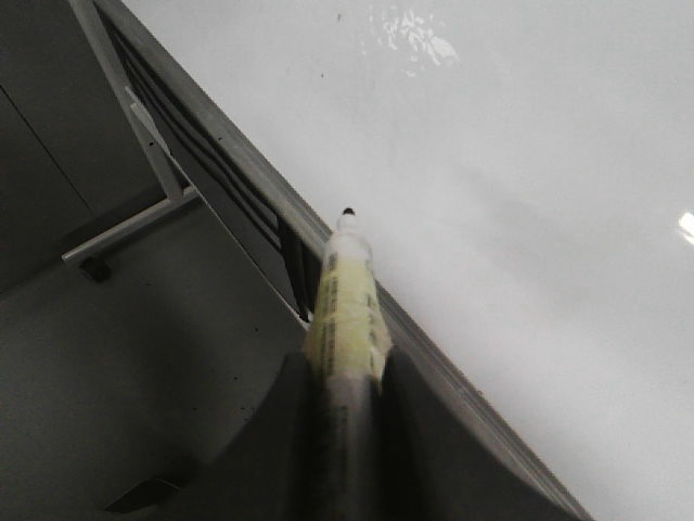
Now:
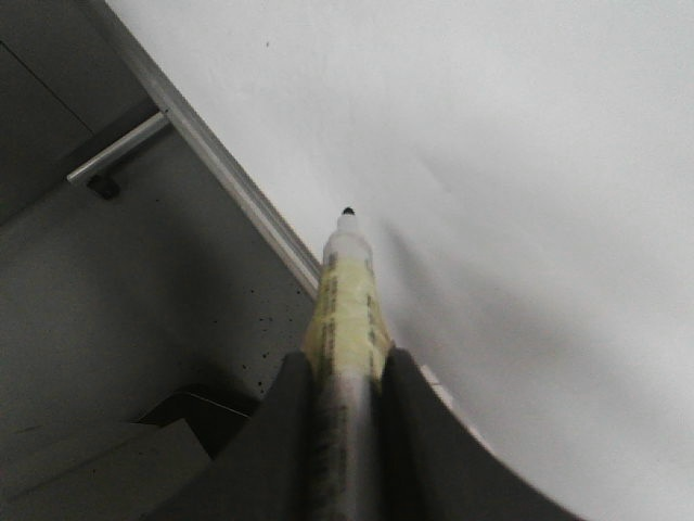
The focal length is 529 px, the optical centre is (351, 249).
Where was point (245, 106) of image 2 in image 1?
[293, 123]
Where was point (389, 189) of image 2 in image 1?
[423, 175]
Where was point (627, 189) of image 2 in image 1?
[626, 146]
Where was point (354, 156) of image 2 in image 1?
[391, 152]
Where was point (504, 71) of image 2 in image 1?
[524, 66]
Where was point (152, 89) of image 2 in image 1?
[205, 118]
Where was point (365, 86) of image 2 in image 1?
[406, 92]
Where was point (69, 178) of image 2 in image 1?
[64, 258]
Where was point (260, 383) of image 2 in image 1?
hidden
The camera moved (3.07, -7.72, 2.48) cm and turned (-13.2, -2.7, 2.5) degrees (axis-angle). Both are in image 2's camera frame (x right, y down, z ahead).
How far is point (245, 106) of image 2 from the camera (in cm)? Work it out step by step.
Match in image 1: (293, 123)
Lens distortion: small
With the camera's turn undone = (293, 123) rotated by (13.2, 2.7, -2.5) degrees = (306, -12)
Disparity in y = -12 − 106 = -118 px
Pixels from centre = -12 − 249 = -261 px
Depth = (focal length × move down − pixels from centre × move ahead) / disparity = (529 × (-7.72) − (-261) × 2.48) / (-118) = (-4083.88 − (-647.28)) / (-118) = -3436.6 / (-118) = 29.1 cm
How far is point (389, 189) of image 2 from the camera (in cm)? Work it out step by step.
Match in image 1: (423, 175)
Lens distortion: small
With the camera's turn undone = (423, 175) rotated by (13.2, 2.7, -2.5) degrees = (448, 39)
Disparity in y = 39 − 189 = -150 px
Pixels from centre = 39 − 249 = -210 px
Depth = (focal length × move down − pixels from centre × move ahead) / disparity = (529 × (-7.72) − (-210) × 2.48) / (-150) = (-4083.88 − (-520.8)) / (-150) = -3563.08 / (-150) = 23.8 cm
